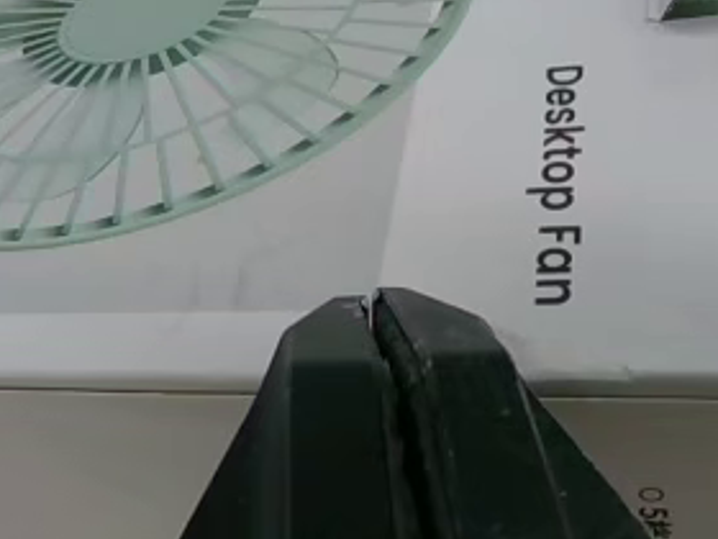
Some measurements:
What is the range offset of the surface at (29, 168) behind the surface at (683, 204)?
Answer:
1.1 inches
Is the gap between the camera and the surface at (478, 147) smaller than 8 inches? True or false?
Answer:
True
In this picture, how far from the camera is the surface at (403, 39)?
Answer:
5.4 inches
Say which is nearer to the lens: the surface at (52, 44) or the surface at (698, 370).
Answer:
The surface at (698, 370)
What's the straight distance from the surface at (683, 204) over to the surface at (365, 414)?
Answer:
1.9 inches
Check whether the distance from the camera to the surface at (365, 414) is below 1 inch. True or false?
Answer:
False
